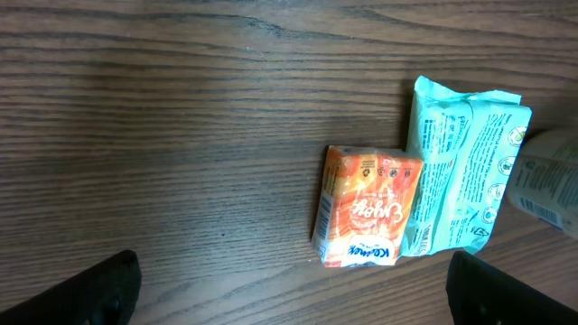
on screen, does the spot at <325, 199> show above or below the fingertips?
above
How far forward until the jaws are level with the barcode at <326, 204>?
roughly 7.9 cm
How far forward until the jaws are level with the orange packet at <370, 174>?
roughly 7.6 cm
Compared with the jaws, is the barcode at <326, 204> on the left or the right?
right
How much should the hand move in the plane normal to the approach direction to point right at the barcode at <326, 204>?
right: 2.3 cm and down: 2.9 cm
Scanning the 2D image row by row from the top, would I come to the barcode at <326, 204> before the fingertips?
yes
